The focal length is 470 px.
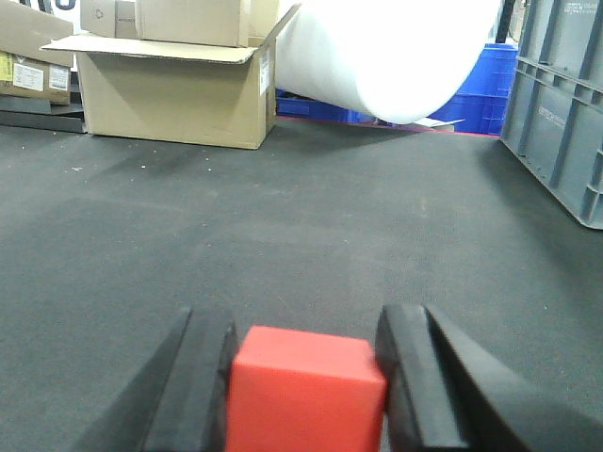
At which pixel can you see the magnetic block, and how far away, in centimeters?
(306, 390), 9.2 centimeters

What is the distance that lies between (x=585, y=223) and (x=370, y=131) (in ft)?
2.074

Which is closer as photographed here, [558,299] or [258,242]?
[558,299]

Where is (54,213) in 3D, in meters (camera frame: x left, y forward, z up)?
(0.418, 0.794, -0.005)

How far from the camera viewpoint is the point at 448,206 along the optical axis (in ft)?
2.851

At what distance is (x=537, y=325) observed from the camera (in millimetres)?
560

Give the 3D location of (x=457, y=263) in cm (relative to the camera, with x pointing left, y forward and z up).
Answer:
(-22.8, 68.6, -7.8)

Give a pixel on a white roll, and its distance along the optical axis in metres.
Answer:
(386, 56), 1.109 metres

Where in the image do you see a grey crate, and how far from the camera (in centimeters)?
(565,104), 90.6 centimeters

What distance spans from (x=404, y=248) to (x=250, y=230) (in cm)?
24.7

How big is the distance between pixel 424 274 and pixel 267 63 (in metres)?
0.718

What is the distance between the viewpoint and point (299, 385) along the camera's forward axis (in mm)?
92

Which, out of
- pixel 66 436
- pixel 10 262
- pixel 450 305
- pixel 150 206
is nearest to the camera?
pixel 66 436

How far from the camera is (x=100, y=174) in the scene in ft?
3.152

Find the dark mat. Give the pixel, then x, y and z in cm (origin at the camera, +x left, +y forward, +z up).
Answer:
(311,227), at (-1.6, 77.2, -2.9)

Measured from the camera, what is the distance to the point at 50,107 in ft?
4.024

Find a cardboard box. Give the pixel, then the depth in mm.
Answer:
(171, 94), 1115 mm

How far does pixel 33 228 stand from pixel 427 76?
3.149ft

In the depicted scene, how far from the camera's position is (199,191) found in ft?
2.946

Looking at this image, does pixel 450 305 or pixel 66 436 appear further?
pixel 450 305

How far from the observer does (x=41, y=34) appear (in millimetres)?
1272

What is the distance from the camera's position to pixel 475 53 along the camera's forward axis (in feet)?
4.249
